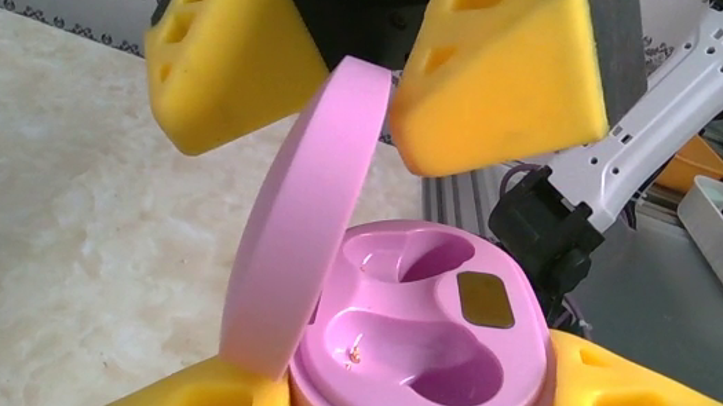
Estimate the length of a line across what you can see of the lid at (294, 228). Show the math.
Actual size ≈ 4.6 cm
Edge pixels: (242, 367), (359, 61)
Apparent size = √((359 - 242)² + (367 - 61)²) = 328 px
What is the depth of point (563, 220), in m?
0.428
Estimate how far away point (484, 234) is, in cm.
62.8
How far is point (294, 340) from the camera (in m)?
0.069
